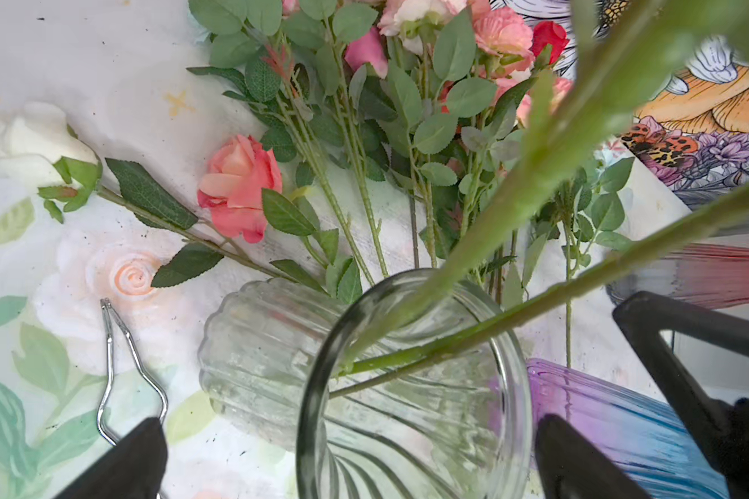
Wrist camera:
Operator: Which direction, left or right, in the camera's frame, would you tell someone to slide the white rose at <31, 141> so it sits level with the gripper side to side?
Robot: Right.
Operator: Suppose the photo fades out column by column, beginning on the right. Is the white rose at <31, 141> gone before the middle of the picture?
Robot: No.
